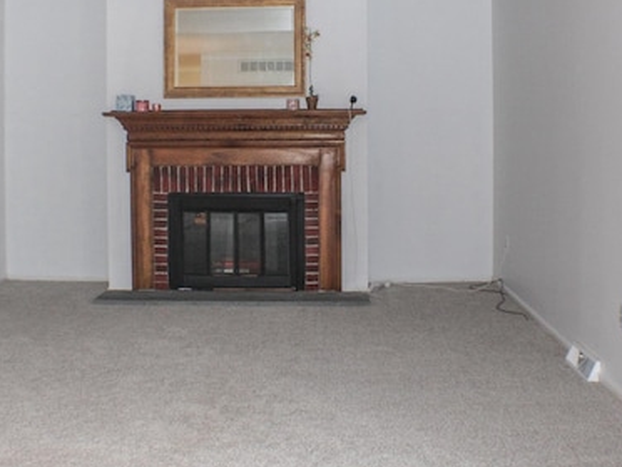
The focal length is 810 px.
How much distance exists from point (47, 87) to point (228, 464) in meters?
4.37

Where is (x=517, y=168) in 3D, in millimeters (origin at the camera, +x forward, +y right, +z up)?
(5275, 1367, 430)

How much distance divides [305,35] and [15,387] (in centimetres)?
306

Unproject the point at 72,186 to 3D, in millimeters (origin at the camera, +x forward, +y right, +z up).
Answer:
(6438, -1806, 365)

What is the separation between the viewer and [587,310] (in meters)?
3.86

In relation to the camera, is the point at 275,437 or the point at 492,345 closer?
the point at 275,437

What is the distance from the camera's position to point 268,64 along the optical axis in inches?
226

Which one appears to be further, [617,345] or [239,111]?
[239,111]

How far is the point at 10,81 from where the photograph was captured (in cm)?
643

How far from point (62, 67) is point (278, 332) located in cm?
297

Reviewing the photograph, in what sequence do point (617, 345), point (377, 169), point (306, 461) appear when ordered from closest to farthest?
point (306, 461)
point (617, 345)
point (377, 169)

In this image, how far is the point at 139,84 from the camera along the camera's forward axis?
19.3 ft

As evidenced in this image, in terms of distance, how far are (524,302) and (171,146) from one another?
103 inches

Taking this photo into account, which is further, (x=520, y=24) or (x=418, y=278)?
(x=418, y=278)

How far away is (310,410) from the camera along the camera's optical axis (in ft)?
11.0

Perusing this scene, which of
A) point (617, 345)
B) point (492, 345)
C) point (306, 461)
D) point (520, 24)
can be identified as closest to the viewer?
point (306, 461)

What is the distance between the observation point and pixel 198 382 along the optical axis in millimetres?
3807

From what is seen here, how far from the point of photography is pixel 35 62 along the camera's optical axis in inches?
252

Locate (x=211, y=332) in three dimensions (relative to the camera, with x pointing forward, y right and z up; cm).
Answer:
(477, -56, -56)

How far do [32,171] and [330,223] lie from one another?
7.94ft

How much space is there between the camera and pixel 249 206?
5.78 m

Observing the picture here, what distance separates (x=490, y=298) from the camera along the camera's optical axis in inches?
218

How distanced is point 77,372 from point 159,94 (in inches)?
97.8
